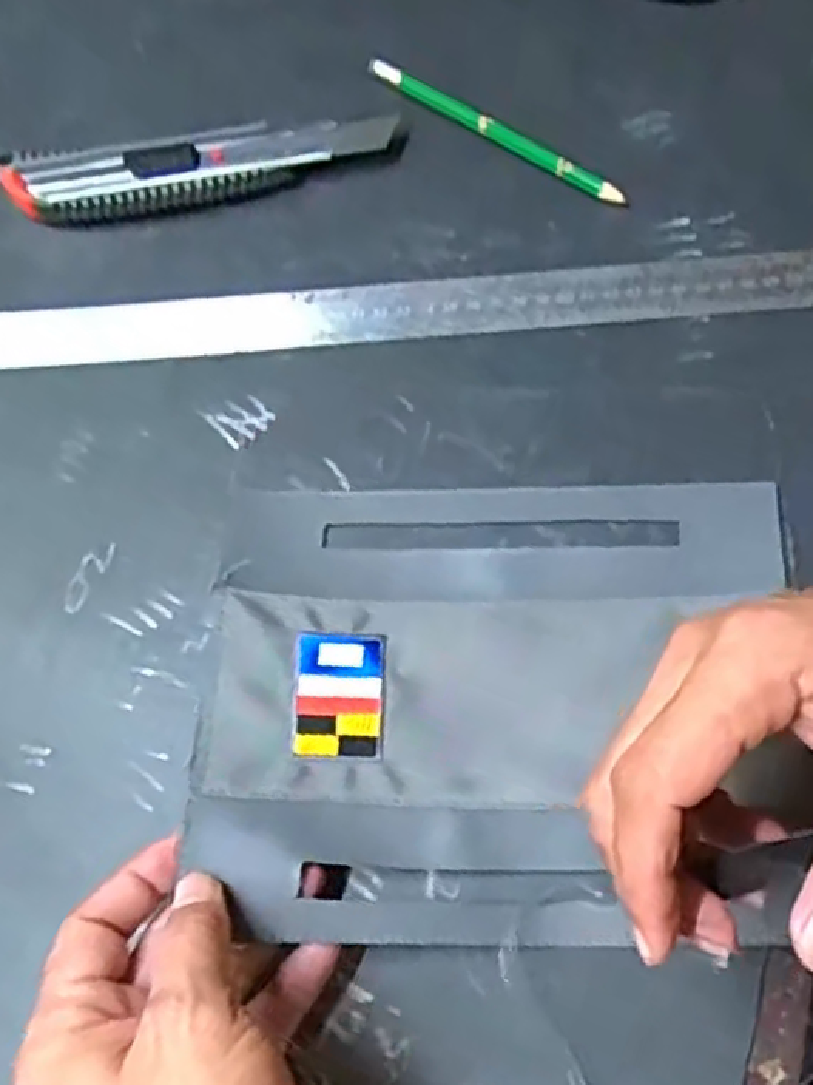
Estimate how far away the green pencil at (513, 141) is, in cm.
44.5
